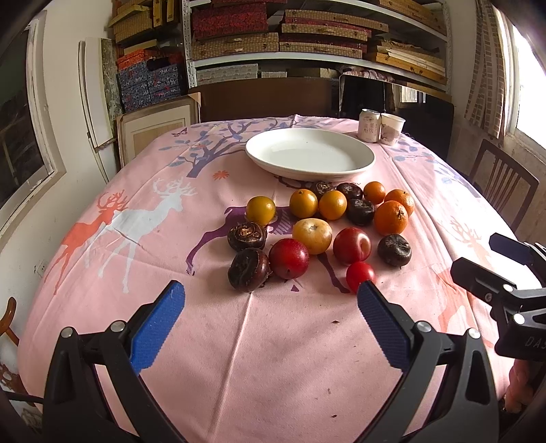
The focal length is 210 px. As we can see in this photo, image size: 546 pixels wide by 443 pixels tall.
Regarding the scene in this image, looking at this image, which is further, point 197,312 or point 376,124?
point 376,124

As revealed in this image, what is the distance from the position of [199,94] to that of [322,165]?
1.096 meters

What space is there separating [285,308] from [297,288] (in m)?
0.025

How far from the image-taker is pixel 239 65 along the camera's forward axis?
3.367 feet

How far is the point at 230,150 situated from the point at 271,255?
1.134ft

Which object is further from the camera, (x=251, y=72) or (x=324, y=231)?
(x=251, y=72)

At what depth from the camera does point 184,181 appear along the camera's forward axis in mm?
363

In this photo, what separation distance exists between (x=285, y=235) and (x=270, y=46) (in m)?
1.256

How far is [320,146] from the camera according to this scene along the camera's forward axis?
454 millimetres

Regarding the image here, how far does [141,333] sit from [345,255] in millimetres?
183

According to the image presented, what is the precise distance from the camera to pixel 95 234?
0.246 metres

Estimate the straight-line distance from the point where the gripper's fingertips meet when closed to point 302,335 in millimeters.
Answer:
68

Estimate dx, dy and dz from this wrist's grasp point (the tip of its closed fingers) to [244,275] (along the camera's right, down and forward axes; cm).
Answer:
(-2.2, 1.0, 4.8)

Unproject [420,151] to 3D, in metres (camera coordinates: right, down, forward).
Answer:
(0.423, -0.204, 0.453)

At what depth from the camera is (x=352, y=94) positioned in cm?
100.9

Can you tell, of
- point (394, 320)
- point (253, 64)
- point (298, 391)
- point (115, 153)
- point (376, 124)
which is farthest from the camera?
point (115, 153)

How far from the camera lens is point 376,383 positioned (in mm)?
112

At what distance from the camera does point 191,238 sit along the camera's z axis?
0.827ft

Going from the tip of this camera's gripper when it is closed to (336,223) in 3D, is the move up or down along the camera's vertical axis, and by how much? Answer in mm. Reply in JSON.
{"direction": "up", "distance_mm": 35}

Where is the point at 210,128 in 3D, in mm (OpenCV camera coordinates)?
(-195, -314, 618)

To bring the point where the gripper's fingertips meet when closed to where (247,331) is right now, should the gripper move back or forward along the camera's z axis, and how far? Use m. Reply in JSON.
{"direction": "forward", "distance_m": 0.030}

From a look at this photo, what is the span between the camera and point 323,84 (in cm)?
104.9

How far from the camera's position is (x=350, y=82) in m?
0.965

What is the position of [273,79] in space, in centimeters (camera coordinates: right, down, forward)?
(2.2, -87.5, 104.9)

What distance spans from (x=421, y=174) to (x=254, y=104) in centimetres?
108.2

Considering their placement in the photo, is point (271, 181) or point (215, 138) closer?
point (271, 181)

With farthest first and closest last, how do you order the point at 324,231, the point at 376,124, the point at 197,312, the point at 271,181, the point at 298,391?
the point at 376,124 > the point at 271,181 > the point at 324,231 > the point at 197,312 > the point at 298,391
